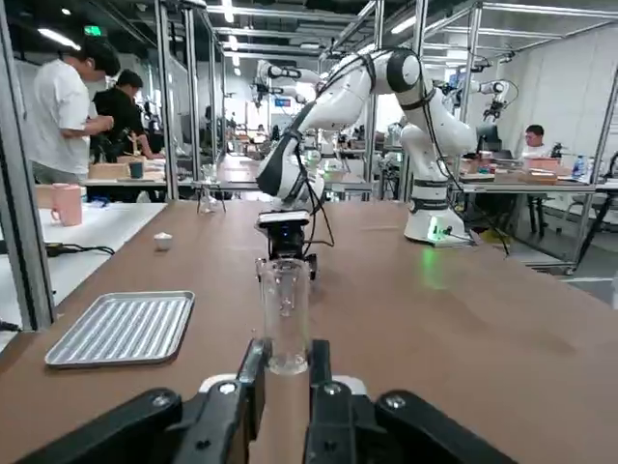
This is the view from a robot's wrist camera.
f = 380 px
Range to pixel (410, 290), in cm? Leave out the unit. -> 88.6
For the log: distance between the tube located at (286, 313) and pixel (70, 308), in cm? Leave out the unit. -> 77.7
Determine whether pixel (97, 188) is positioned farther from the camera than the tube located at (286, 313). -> yep
